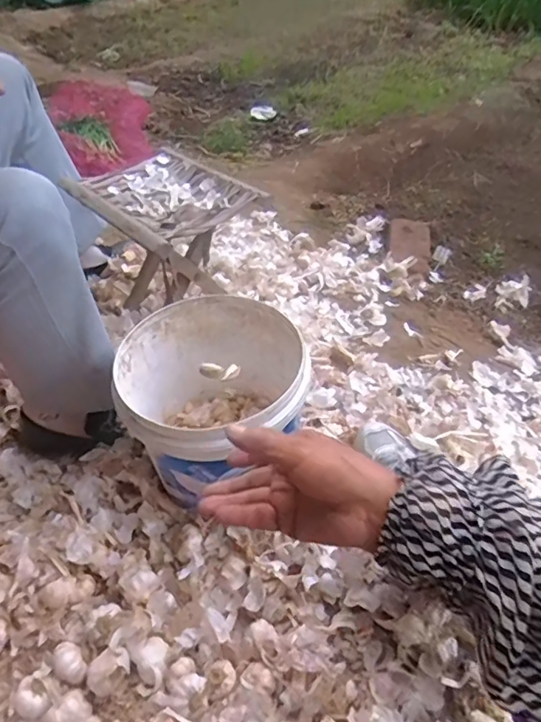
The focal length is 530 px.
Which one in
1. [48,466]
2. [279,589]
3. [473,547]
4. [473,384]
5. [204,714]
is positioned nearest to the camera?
[473,547]

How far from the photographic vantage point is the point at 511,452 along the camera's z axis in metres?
0.859

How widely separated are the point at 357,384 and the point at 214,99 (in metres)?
1.706

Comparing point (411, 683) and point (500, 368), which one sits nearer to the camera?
point (411, 683)

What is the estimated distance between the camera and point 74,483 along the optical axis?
0.843 meters

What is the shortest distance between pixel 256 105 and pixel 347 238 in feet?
3.475

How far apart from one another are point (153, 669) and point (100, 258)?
0.857 meters

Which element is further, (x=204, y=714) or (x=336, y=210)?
(x=336, y=210)

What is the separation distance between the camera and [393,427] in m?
0.885

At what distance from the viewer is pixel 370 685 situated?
649 millimetres

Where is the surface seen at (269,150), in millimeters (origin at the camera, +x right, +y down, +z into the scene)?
(-3, -753, 1856)

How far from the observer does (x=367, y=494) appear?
33.4 centimetres

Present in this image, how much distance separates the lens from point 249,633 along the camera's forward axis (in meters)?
0.692

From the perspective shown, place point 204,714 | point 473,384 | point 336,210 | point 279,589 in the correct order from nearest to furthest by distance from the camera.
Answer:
point 204,714 < point 279,589 < point 473,384 < point 336,210

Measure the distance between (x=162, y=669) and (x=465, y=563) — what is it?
0.494 metres

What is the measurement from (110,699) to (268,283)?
30.94 inches

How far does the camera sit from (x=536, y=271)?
4.509ft

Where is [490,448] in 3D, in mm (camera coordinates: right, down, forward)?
(343, 136, 824)

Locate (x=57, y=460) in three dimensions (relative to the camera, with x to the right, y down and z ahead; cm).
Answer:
(-35.7, 16.6, 89.9)

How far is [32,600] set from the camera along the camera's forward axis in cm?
71.2

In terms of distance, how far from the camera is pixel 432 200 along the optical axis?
1.372m

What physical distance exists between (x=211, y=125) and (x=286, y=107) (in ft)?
1.104

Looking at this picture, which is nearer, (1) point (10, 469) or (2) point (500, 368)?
(1) point (10, 469)
